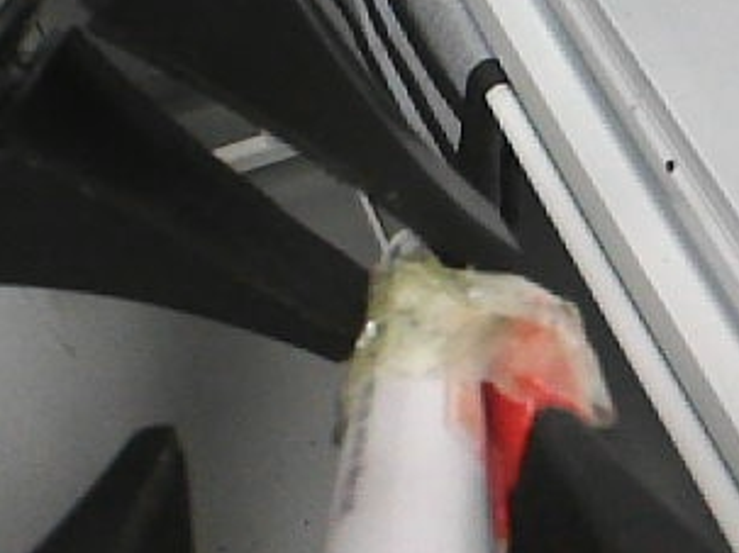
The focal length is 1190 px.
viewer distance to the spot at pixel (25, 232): 6 inches.
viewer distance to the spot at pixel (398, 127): 6 inches.
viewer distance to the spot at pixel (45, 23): 6 inches.
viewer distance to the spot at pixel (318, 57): 6 inches.
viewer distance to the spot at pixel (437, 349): 5 inches.
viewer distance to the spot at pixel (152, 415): 48 inches.
